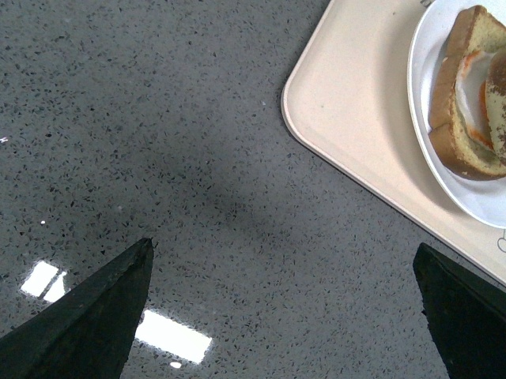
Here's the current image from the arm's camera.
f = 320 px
To tow the fried egg at (473, 69) toward the nearer side edge of the picture, do you pull it left? No
Of two statements, 'the fried egg at (473, 69) is left of the centre' and 'the fried egg at (473, 69) is right of the centre', which is false, the first or the second? The first
